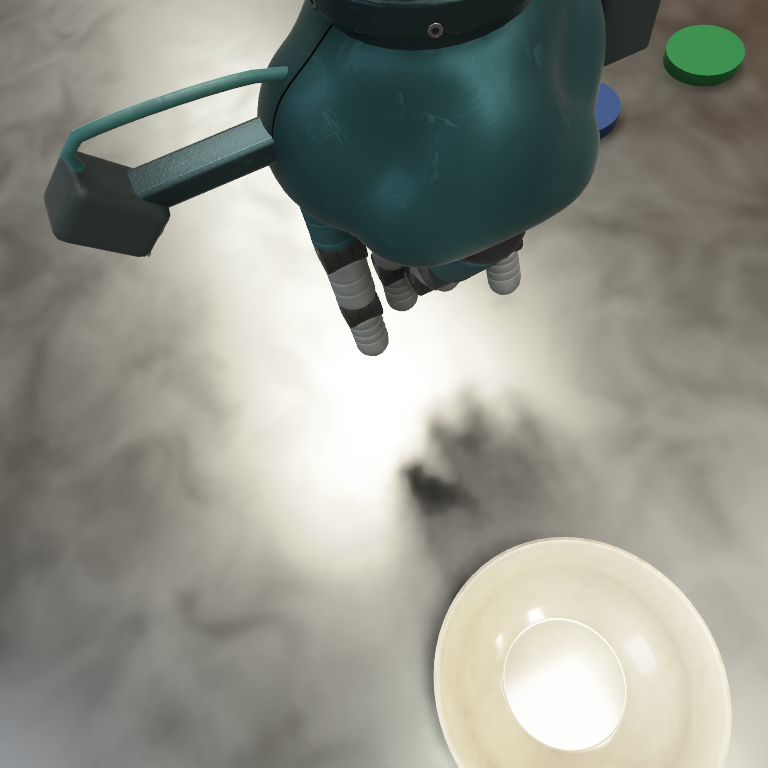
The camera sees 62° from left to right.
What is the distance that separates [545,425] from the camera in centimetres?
35.9

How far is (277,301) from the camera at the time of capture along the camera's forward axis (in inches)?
16.38

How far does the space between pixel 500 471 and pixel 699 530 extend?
0.103 meters

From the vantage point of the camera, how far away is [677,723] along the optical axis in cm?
27.4

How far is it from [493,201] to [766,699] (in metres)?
0.272

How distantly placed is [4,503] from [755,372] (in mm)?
436

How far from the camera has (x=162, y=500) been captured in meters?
0.367

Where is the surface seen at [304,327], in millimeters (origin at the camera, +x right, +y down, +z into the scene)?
(-50, -36, 405)

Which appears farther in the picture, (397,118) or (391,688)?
(391,688)

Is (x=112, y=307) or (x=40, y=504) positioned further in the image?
(x=112, y=307)

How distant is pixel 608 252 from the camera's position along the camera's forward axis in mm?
402

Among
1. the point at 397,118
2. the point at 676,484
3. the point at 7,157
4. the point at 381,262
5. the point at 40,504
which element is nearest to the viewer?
the point at 397,118

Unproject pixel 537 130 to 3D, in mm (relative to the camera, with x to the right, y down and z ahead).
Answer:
(36, -60, 152)

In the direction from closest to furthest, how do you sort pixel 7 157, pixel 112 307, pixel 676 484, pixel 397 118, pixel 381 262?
pixel 397 118 → pixel 381 262 → pixel 676 484 → pixel 112 307 → pixel 7 157

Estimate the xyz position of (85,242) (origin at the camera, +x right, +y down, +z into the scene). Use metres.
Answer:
(-0.076, -0.036, 0.165)

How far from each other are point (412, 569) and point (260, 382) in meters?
0.144

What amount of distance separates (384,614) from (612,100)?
369 millimetres

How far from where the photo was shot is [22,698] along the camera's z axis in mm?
329

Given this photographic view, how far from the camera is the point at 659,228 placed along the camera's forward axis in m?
0.405

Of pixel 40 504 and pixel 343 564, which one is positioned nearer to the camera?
pixel 343 564

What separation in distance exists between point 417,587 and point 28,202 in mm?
400

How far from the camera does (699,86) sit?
452 millimetres

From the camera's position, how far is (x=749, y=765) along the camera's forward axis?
0.281 meters
